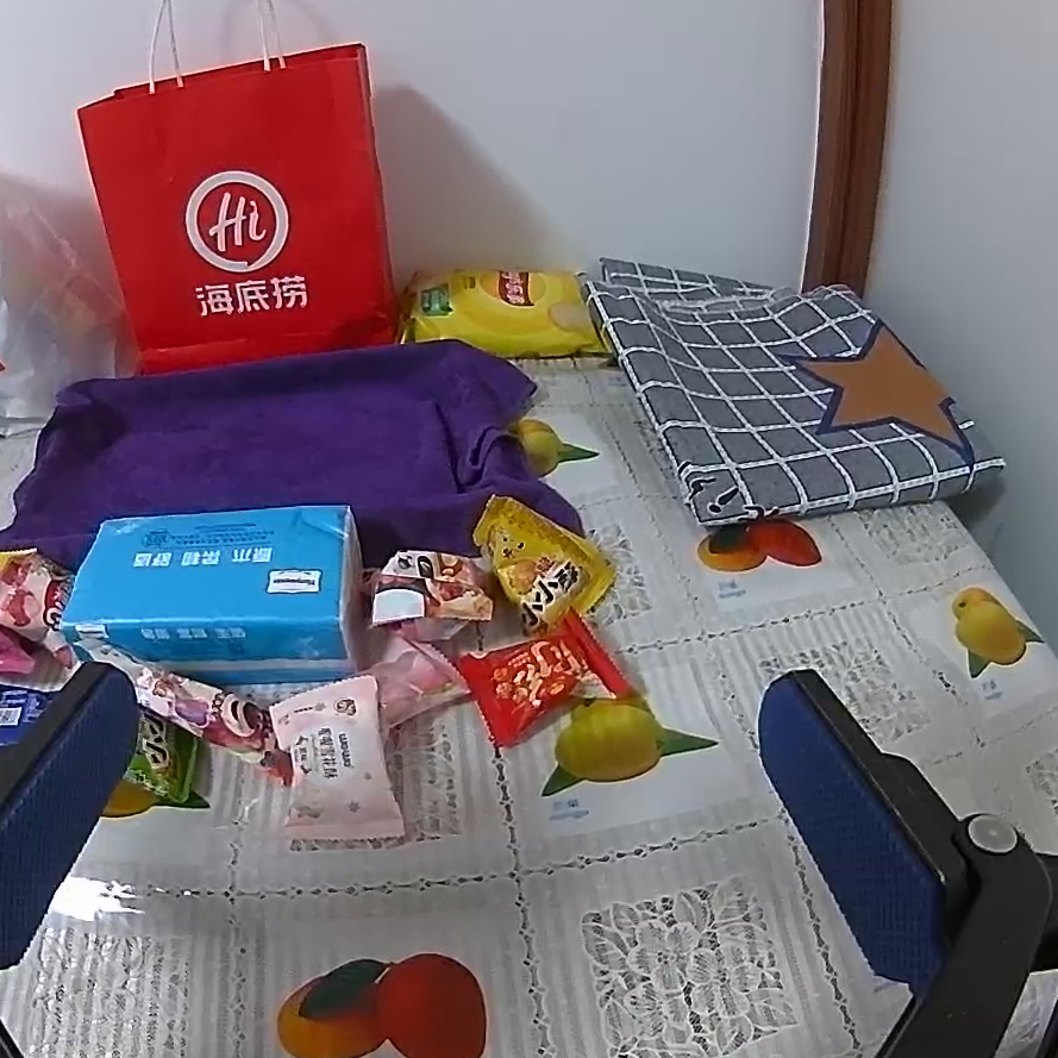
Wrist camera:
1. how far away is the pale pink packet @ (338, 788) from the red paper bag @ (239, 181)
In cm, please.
43.3 cm
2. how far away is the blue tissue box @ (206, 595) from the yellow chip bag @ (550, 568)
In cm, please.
18.0 cm
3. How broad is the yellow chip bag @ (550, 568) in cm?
4.8 cm
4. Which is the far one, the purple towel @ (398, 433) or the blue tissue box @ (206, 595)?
the purple towel
